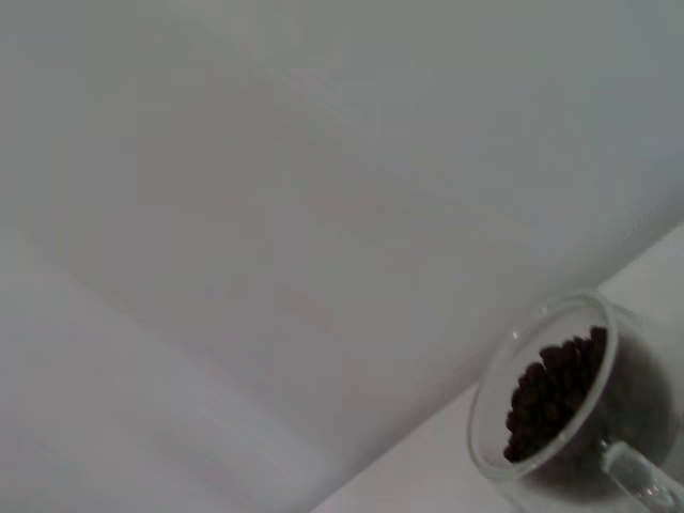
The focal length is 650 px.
**Question:** Which lies at a shorter distance from the camera: the point at (429,183) or the point at (517,398)?
**Answer:** The point at (517,398).

**Question:** The beans at pixel (556,390) and the point at (358,56): which of them is farther from the lens?
**Answer:** The point at (358,56).

**Question:** Please tell me the depth of the point at (555,321) as seen from the camera. (in cm)
**Answer:** 28.1cm.

